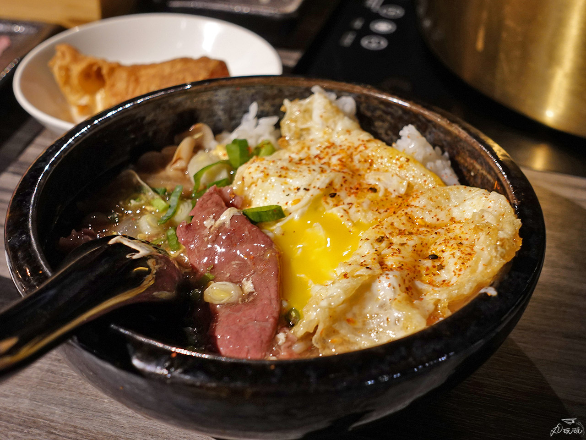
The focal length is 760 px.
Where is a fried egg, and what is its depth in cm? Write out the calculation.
Position in the image: (371, 231)
Edge pixels: (254, 158), (470, 297)
Apparent span = sqrt((470 - 254)^2 + (297 - 158)^2) = 257 px
Physical span: about 8.0 cm
Distance = focal length * physical span / apparent span = 760 * 8.0 / 257 = 23.7 cm
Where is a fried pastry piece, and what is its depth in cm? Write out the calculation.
Position in the image: (121, 79)
Edge pixels: (57, 83), (228, 72)
Apparent span = sqrt((228 - 57)^2 + (83 - 72)^2) = 171 px
Physical span: about 8.1 cm
Distance = focal length * physical span / apparent span = 760 * 8.1 / 171 = 36.0 cm
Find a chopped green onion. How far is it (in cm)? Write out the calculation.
Position in the image: (264, 213)
Edge pixels: (242, 213), (284, 212)
Apparent span = sqrt((284 - 242)^2 + (213 - 212)^2) = 42 px
Physical span: about 1.4 cm
Distance = focal length * physical span / apparent span = 760 * 1.4 / 42 = 25.3 cm
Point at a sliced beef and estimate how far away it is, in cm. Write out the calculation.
Position in the image: (234, 266)
Edge pixels: (209, 189), (261, 358)
Apparent span = sqrt((261 - 209)^2 + (358 - 189)^2) = 177 px
Physical span: about 5.5 cm
Distance = focal length * physical span / apparent span = 760 * 5.5 / 177 = 23.6 cm
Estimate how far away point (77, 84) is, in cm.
36.2
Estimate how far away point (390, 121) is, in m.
0.275
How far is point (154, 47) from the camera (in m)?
0.429
